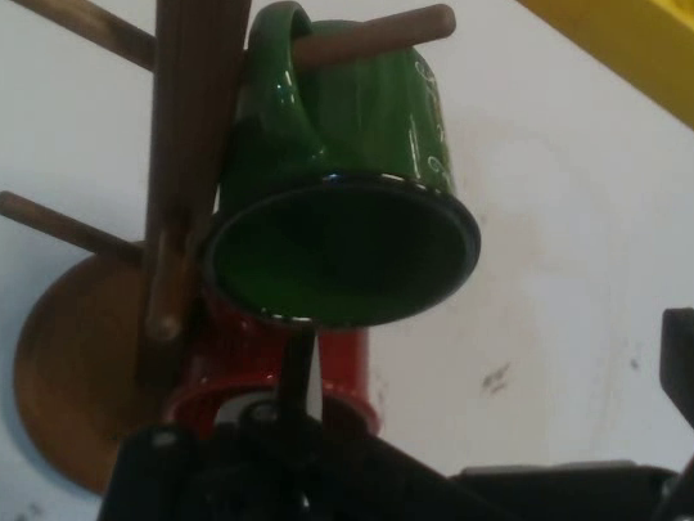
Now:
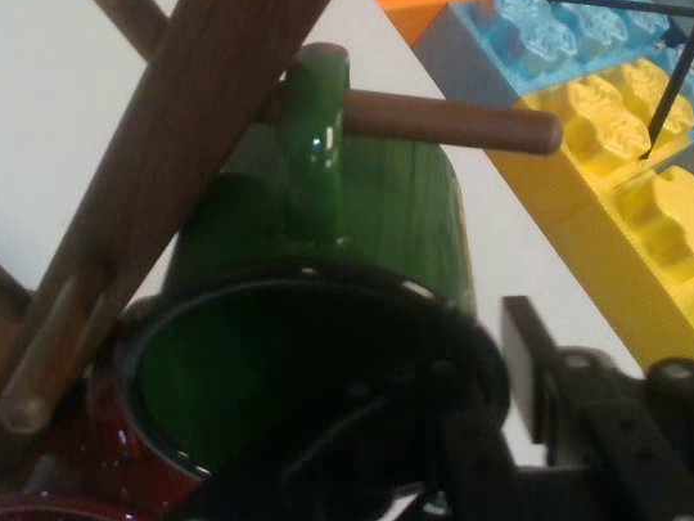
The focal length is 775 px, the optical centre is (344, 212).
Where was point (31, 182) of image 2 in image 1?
[103, 155]
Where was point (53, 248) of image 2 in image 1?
[142, 202]
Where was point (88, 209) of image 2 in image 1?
[153, 181]
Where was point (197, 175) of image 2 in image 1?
[216, 136]
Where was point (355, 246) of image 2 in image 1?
[334, 153]
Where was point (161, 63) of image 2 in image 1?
[161, 75]
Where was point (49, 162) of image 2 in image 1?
[110, 134]
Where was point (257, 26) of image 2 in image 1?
[212, 30]
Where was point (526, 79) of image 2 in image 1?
out of view
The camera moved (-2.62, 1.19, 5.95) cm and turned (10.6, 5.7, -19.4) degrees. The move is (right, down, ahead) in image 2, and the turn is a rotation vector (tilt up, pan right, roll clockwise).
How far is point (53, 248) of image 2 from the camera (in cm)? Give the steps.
In image 1: (142, 202)
Lens distortion: small
Without the rotation = (142, 202) rotated by (-10.6, -5.7, 19.4) degrees = (48, 263)
Parallax in y = 263 - 248 = 15 px
Pixels from centre = 263 - 212 = 51 px
Depth = (focal length · move down - pixels from centre · move ahead) / parallax = (775 · 1.19 - 51 · 5.95) / 15 = (922.25 - 303.45) / 15 = 618.8 / 15 = 41.3 cm
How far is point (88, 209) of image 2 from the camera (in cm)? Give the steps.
In image 1: (153, 181)
Lens distortion: small
Without the rotation = (153, 181) rotated by (-10.6, -5.7, 19.4) degrees = (67, 246)
Parallax in y = 246 - 209 = 37 px
Pixels from centre = 246 - 212 = 34 px
Depth = (focal length · move down - pixels from centre · move ahead) / parallax = (775 · 1.19 - 34 · 5.95) / 37 = (922.25 - 202.3) / 37 = 719.95 / 37 = 19.5 cm
